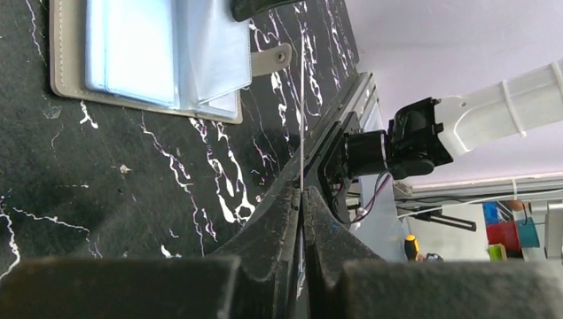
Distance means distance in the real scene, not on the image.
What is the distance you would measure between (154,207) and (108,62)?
0.287 feet

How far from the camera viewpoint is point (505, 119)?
16.53 inches

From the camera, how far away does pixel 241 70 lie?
27.1 cm

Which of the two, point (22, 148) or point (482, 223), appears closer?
point (22, 148)

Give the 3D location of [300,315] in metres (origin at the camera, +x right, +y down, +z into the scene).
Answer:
(0.019, 0.151, 0.375)

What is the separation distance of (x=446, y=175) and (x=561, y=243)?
298 millimetres

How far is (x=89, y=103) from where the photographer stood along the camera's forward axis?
204 millimetres

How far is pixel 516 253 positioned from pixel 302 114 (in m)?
2.879

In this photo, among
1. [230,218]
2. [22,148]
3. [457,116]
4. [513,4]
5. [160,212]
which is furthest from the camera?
[513,4]

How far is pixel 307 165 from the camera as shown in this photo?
1.459ft

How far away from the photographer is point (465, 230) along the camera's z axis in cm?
264.7

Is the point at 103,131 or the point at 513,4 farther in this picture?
the point at 513,4

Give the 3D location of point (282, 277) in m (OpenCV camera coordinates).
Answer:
(0.000, 0.021, 0.068)

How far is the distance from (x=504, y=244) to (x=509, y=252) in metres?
0.070

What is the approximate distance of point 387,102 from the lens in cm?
79.5

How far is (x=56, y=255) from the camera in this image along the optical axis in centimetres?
18.1

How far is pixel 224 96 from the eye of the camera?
0.978 feet

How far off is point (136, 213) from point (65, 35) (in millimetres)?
100

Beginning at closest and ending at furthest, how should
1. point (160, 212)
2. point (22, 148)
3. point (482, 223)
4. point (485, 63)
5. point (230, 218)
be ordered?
1. point (22, 148)
2. point (160, 212)
3. point (230, 218)
4. point (485, 63)
5. point (482, 223)

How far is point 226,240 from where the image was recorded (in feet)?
0.965

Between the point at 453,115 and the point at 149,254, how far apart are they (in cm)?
38.0

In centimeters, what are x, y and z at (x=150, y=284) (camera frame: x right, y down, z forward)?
(-1.1, 1.1, 3.3)

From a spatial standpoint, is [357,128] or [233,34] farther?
[357,128]
